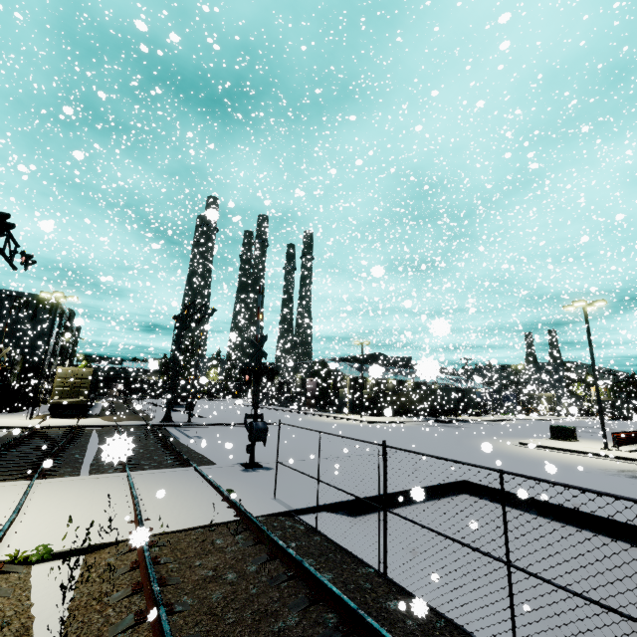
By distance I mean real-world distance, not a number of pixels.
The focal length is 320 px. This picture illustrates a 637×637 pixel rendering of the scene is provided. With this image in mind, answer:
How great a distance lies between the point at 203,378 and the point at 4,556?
410 cm

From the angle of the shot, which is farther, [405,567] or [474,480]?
[474,480]

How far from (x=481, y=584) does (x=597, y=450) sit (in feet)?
71.7

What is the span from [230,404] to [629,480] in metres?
63.1

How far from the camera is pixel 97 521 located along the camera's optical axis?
6770 millimetres

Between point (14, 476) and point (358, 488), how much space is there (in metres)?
11.1

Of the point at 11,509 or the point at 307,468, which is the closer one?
the point at 11,509

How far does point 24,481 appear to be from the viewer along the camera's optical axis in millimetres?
9141

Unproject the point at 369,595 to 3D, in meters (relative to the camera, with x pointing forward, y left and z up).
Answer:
(4.65, -0.75, -4.05)

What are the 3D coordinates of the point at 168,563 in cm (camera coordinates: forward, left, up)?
(529, 249, -408)

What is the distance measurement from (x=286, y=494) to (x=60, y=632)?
6.01 m

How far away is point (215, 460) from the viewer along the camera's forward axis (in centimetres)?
1423

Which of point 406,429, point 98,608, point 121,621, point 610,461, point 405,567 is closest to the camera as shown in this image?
point 121,621

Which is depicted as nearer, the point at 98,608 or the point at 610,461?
the point at 98,608

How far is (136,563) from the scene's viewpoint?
5.14 meters

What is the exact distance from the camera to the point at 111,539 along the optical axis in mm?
5961

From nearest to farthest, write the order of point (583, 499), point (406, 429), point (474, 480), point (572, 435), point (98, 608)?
point (98, 608) < point (583, 499) < point (474, 480) < point (572, 435) < point (406, 429)

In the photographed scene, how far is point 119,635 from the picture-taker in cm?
376

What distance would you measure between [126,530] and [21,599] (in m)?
2.02

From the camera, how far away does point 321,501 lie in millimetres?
8617

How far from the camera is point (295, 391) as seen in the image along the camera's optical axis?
2235 inches

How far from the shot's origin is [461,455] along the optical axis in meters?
18.2

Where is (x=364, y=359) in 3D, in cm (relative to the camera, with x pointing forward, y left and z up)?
(5516, -801, -715)
